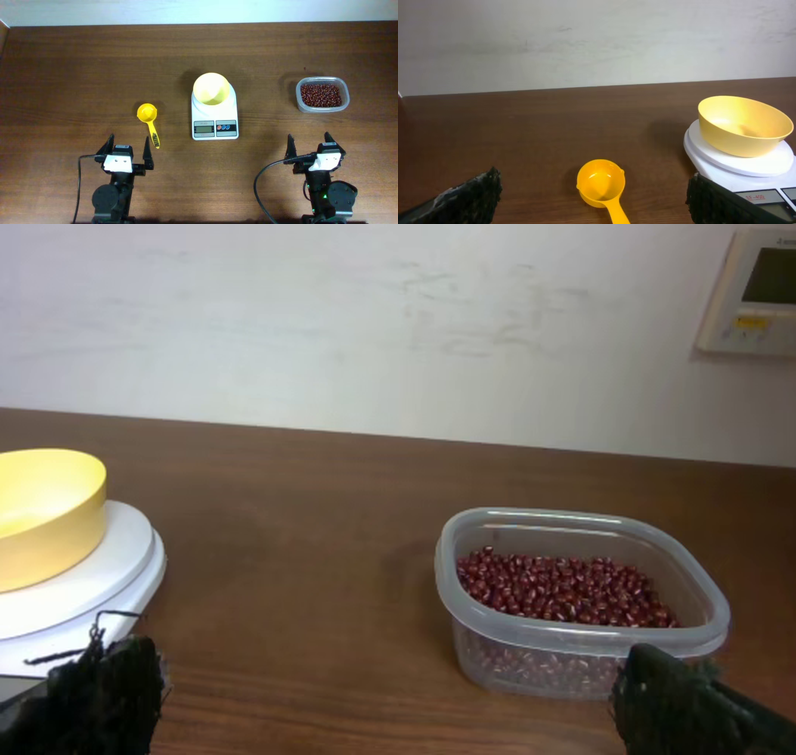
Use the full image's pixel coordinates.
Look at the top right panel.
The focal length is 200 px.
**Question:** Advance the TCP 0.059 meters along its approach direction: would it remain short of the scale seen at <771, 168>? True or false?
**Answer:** True.

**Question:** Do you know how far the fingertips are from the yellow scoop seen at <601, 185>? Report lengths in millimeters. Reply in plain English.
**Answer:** The distance separating the yellow scoop seen at <601, 185> from the fingertips is 214 millimeters.

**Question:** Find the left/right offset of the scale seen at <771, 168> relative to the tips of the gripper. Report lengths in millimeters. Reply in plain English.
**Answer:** Taken left-right from the claw, the scale seen at <771, 168> is located 241 millimeters right.

